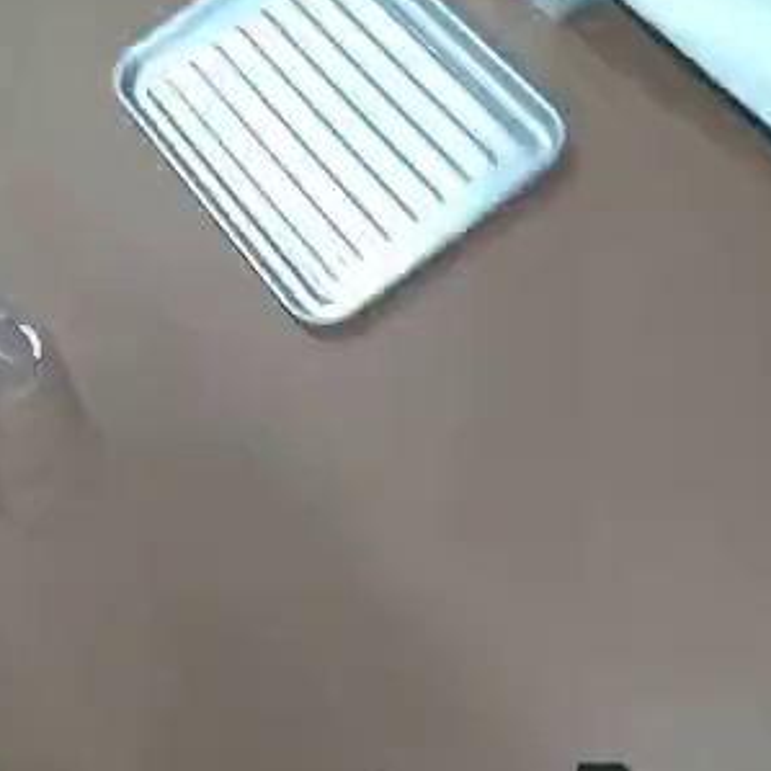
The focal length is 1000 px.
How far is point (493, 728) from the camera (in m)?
0.500
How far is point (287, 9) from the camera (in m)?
0.674
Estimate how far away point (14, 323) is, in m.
0.638
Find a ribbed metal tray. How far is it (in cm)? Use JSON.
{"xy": [346, 127], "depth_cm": 63.4}
